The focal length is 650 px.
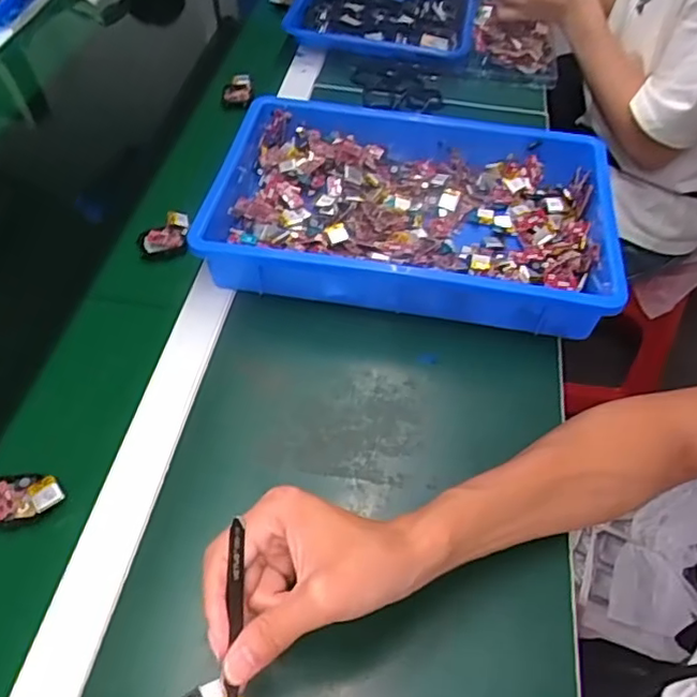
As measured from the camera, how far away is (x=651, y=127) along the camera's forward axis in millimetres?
783

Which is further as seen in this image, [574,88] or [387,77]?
[574,88]

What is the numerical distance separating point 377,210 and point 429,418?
229 mm

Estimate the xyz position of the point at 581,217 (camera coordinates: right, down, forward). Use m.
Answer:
(0.228, -0.128, 0.631)

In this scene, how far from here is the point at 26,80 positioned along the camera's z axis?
7.333ft

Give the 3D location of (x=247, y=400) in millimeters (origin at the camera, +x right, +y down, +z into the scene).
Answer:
(-81, 42, 517)

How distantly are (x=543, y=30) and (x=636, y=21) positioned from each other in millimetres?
136

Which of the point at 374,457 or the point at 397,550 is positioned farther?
the point at 374,457

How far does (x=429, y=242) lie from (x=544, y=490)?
0.285 m

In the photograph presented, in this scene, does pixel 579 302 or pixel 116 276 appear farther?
pixel 116 276

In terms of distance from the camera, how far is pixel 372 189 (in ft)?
2.226

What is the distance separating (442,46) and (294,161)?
0.321 metres

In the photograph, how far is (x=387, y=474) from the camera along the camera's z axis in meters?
0.488

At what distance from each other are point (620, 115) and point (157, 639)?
826mm

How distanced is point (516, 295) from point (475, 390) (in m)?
0.086

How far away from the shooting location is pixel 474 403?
538 millimetres

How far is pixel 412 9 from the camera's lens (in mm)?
910

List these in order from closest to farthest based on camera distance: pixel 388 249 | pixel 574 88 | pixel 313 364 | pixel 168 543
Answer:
pixel 168 543 → pixel 313 364 → pixel 388 249 → pixel 574 88

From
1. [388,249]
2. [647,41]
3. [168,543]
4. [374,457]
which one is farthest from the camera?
[647,41]

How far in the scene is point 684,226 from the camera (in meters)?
0.933

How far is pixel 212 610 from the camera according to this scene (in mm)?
342

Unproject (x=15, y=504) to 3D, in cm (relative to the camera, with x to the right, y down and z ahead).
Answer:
(-23.5, 11.0, 45.6)

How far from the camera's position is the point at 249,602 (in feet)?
1.192
